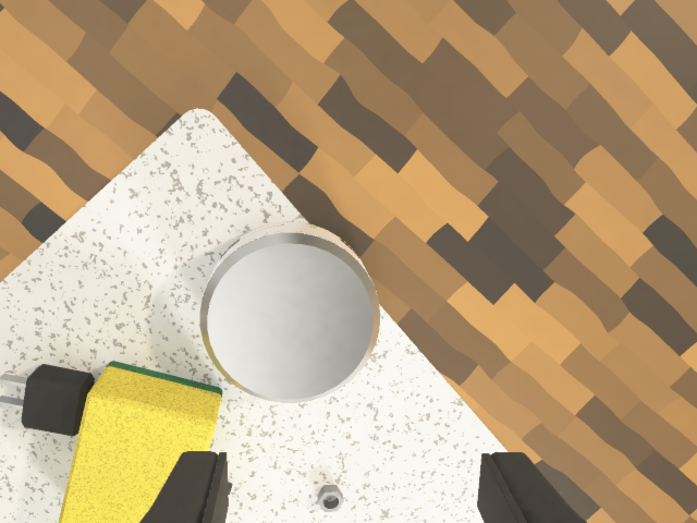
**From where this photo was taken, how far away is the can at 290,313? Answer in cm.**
Around 26.8 cm.

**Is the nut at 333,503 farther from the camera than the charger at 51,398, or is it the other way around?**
The nut.

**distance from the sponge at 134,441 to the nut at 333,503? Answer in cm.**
Around 12.3 cm.

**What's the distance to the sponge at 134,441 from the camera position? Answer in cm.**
Around 27.3 cm.

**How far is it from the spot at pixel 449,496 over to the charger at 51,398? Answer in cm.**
Around 22.6 cm.

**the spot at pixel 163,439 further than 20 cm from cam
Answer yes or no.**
Yes.

